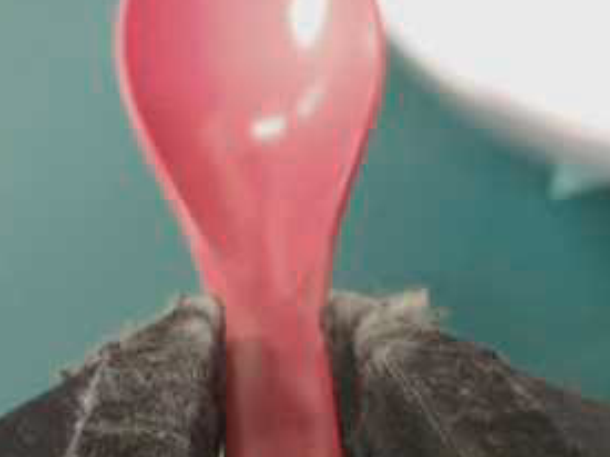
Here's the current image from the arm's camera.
Query: distance from camera to point 429,262? Use cm.
Result: 31.8 cm
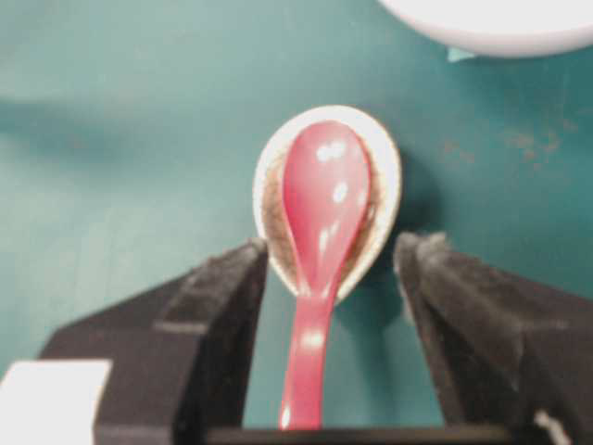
Query: distance from camera to point 364,373? Use cm.
Result: 24.7 cm
